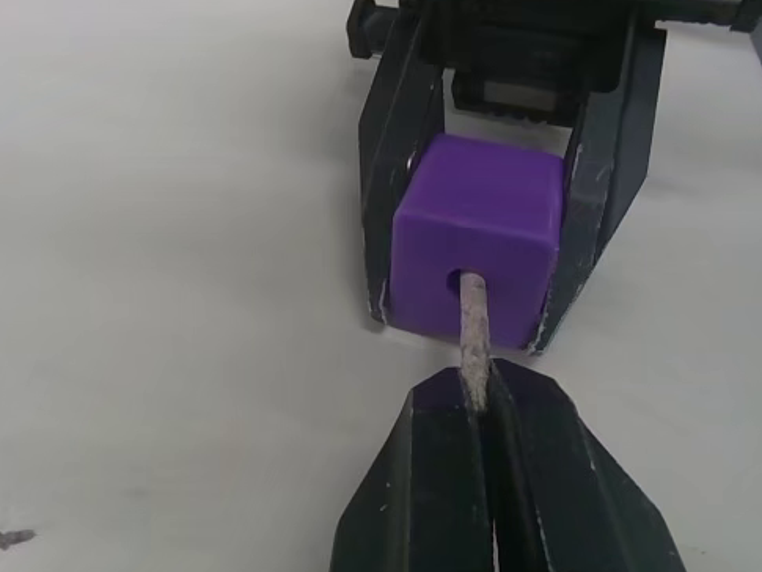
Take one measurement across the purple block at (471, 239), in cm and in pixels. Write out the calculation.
Real size ~ 3.0 cm
Edges: (393, 227), (557, 254)
Size in pixels = sqrt((557 - 393)**2 + (254 - 227)**2) = 166 px
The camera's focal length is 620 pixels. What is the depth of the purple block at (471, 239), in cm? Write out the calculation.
Depth = focal length * real size / size in pixels = 620 * 3.0 / 166 = 11.2 cm
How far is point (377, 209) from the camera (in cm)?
12.1
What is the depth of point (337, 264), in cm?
14.0
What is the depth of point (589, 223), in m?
0.115
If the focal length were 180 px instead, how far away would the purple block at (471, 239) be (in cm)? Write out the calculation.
Depth = focal length * real size / size in pixels = 180 * 3.0 / 166 = 3.3 cm
